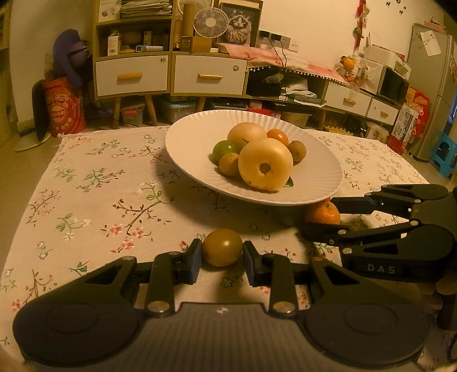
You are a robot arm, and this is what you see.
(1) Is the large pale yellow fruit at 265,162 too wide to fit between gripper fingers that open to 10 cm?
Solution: no
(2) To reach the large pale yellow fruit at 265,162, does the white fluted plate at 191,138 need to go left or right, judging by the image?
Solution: right
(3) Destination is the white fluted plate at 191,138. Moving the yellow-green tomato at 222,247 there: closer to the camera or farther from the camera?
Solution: farther
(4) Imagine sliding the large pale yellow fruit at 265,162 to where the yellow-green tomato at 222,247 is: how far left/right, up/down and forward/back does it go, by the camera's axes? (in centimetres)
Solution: left: 3.8 cm, down: 6.5 cm, back: 4.0 cm
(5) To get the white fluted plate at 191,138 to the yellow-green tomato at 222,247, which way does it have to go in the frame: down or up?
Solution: down
